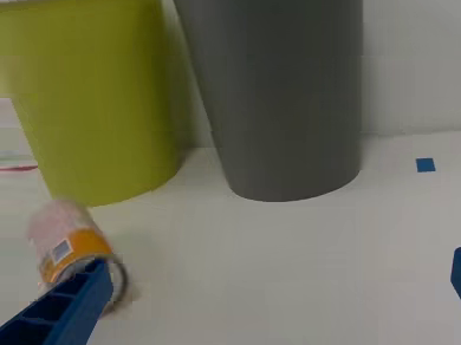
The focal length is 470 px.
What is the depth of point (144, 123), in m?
0.518
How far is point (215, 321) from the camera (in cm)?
31.2
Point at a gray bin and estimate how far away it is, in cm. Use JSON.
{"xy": [278, 72], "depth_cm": 41.9}
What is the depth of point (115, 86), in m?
0.483
